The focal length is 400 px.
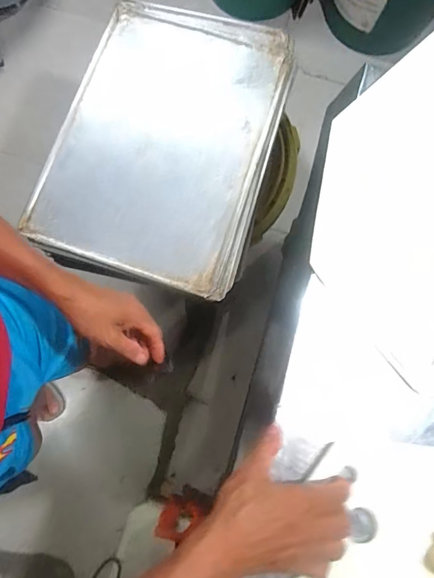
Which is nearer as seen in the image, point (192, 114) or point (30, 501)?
point (192, 114)

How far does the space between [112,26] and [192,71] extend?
0.178 m

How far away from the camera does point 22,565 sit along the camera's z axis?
1193 millimetres

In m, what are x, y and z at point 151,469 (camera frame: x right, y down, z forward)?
(-0.204, 0.527, 1.245)

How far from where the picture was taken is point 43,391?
1.173 meters

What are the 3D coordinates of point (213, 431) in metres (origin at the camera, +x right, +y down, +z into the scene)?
(-0.019, 0.416, 1.256)

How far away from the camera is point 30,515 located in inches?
48.92

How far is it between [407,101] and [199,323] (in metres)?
0.924

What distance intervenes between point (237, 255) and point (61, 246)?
0.938 feet

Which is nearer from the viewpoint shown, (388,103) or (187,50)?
(388,103)

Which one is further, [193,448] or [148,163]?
[193,448]

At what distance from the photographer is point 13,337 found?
517mm

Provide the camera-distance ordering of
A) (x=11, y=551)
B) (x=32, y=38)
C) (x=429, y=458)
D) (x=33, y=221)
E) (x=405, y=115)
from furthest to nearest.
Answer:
(x=32, y=38) > (x=11, y=551) > (x=33, y=221) > (x=405, y=115) > (x=429, y=458)

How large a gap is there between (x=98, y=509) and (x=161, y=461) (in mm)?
227

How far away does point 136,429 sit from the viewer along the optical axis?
4.145 feet

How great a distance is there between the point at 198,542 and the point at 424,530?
0.876 feet

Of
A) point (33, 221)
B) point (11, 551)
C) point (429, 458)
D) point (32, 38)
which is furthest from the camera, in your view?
point (32, 38)

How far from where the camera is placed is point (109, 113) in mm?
664

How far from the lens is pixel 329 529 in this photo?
0.409m

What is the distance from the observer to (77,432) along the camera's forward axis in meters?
1.280

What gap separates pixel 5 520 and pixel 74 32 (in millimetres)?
1645

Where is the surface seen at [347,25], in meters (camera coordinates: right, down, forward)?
(0.456, -0.942, 1.350)

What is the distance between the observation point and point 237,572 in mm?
380
